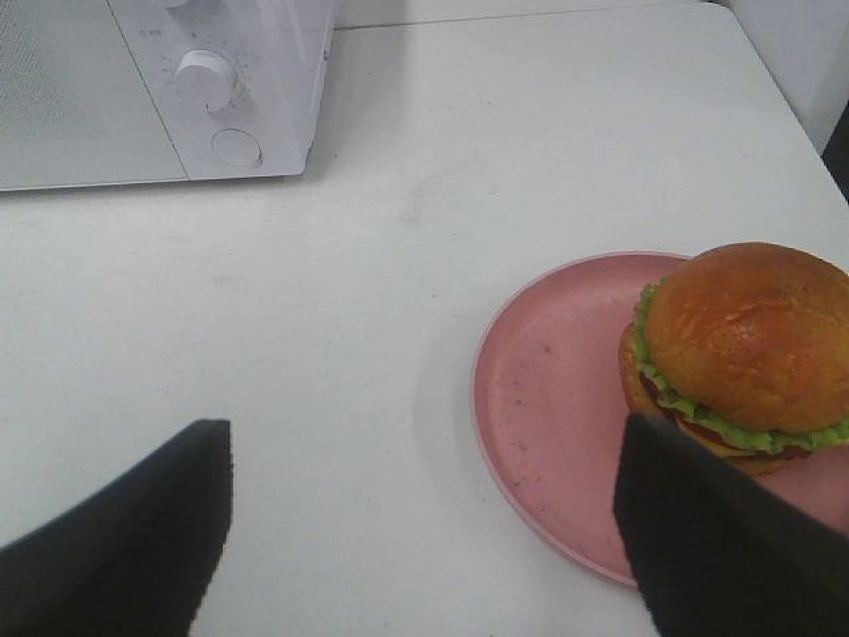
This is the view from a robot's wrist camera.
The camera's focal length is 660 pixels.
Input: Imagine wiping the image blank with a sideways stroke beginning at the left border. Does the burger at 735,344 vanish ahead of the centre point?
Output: No.
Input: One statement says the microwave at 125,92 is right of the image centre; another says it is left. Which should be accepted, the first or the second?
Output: The second.
